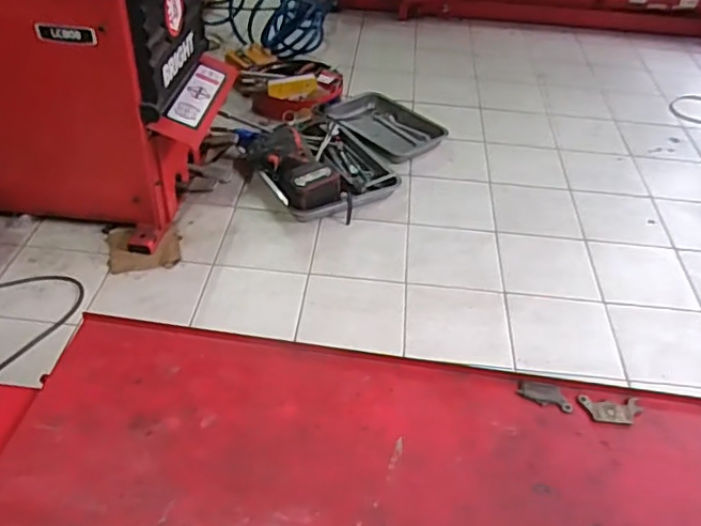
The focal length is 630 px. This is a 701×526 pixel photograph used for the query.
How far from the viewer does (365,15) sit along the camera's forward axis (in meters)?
2.26

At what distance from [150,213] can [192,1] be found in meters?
0.43

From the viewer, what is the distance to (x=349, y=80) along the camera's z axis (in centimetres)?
185.5

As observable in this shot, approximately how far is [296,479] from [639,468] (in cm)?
42.6

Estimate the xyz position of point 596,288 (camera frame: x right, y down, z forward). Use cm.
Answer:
(50.0, 5.1, 127.2)

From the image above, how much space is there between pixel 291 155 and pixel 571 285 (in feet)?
2.21

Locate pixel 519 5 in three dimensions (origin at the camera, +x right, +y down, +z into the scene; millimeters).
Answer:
(597, -906, 2210)

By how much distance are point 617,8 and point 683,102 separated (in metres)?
0.51

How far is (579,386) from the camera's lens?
864mm

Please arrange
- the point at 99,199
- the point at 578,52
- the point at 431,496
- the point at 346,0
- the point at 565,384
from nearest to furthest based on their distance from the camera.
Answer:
the point at 431,496 < the point at 565,384 < the point at 99,199 < the point at 578,52 < the point at 346,0

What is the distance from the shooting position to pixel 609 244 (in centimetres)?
135.7

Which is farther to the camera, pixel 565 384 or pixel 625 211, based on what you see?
pixel 625 211

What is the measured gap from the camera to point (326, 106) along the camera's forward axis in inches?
65.67

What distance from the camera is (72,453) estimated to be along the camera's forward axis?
0.74 metres

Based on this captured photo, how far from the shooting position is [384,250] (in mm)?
1332

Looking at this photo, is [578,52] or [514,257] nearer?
[514,257]

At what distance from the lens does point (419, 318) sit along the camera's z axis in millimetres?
1192

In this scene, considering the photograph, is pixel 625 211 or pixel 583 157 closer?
pixel 625 211

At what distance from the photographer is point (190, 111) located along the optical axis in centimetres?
123.0

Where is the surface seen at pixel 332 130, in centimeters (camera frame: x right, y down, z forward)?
(-4.4, -32.8, 155.9)

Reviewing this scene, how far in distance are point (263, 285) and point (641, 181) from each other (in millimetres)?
970

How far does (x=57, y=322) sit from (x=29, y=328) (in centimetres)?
4.9

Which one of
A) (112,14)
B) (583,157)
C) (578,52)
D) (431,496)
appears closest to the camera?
(431,496)
